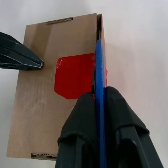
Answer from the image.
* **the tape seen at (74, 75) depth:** 12.7cm
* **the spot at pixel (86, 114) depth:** 6.5cm
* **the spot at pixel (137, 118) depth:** 6.4cm
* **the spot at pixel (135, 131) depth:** 5.6cm
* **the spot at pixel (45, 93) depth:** 12.8cm
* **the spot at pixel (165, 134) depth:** 16.1cm
